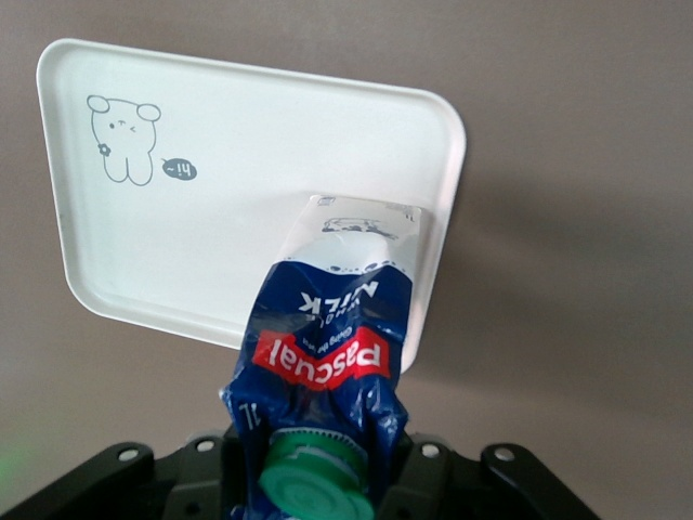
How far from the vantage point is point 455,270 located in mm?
307

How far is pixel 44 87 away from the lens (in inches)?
12.18

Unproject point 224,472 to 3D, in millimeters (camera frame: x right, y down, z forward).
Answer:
(-31, 53, 104)

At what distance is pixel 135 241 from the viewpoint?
1.153 ft

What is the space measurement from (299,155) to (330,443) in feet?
0.73

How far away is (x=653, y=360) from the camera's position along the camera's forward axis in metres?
0.30

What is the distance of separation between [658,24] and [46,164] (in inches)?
17.36

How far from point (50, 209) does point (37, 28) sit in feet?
0.46

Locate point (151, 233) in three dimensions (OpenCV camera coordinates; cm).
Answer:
(-16.4, -2.3, 34.6)

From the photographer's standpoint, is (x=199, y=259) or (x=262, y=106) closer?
(x=262, y=106)

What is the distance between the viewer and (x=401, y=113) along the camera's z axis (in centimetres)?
27.5

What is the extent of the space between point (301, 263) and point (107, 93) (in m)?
0.24

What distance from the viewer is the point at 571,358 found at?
315mm

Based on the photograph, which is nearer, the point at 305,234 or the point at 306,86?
the point at 305,234

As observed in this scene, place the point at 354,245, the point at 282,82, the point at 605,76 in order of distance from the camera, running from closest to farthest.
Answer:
1. the point at 354,245
2. the point at 605,76
3. the point at 282,82

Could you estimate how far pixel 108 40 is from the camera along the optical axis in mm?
297

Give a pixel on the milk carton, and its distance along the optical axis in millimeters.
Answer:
[325, 337], 148 millimeters

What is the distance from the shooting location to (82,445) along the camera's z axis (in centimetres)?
46.3
